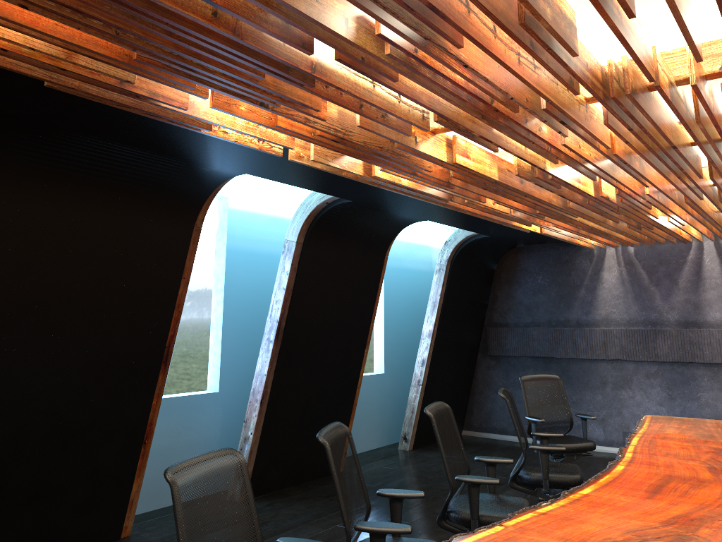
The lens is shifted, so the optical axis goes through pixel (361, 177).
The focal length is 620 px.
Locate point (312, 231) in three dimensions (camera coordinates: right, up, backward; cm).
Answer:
(-52, -57, -667)

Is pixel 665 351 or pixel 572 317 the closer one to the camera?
pixel 665 351

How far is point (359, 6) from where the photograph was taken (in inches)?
86.7

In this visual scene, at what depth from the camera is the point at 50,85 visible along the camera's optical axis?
2.95 metres

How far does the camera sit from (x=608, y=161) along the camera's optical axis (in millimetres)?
4723

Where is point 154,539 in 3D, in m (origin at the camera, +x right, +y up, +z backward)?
(-1.77, -3.09, -5.30)

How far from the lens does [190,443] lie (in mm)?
6575

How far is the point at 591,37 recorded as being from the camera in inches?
152

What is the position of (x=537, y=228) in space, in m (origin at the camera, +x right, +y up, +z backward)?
(2.22, -0.63, -7.77)

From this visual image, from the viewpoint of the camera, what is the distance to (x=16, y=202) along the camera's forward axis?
4.29 m

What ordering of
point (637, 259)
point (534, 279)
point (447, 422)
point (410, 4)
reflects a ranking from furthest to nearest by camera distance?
point (534, 279), point (637, 259), point (447, 422), point (410, 4)

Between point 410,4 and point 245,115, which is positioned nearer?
point 410,4

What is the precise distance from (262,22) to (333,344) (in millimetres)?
5503

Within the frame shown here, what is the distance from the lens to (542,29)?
247 centimetres

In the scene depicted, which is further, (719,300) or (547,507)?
(719,300)

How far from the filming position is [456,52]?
2611 mm

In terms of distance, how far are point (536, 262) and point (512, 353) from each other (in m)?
1.51

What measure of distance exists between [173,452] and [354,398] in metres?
2.29

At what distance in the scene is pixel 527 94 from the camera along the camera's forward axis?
325 centimetres

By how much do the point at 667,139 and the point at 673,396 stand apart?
6.29 metres

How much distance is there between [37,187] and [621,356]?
8077 millimetres

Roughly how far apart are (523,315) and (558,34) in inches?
328

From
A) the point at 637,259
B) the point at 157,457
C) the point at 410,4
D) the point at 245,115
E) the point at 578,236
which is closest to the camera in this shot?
the point at 410,4
